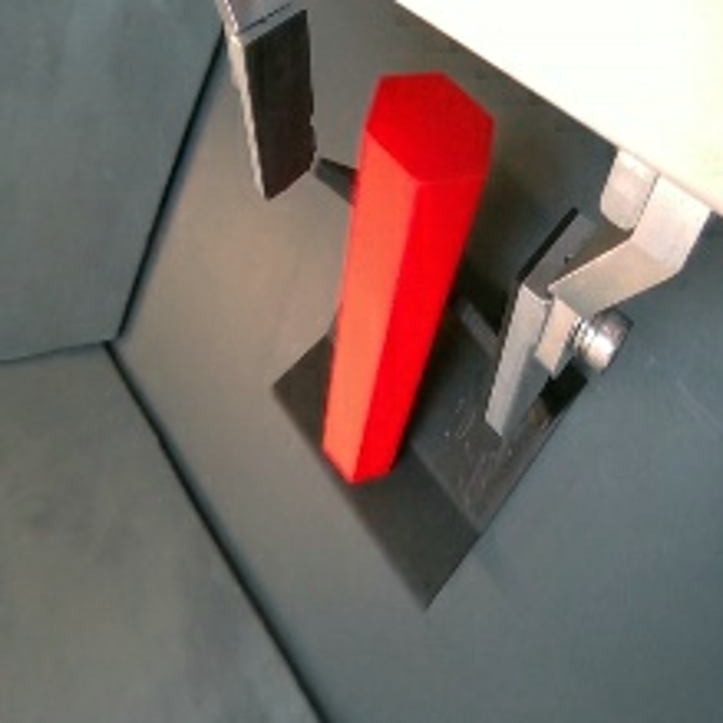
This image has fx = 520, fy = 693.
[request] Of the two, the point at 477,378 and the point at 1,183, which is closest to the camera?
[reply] point at 477,378
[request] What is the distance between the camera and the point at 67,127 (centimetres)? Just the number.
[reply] 34.2
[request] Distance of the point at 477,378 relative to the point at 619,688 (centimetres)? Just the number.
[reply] 12.6
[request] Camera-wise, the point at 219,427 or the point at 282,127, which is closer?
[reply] point at 282,127
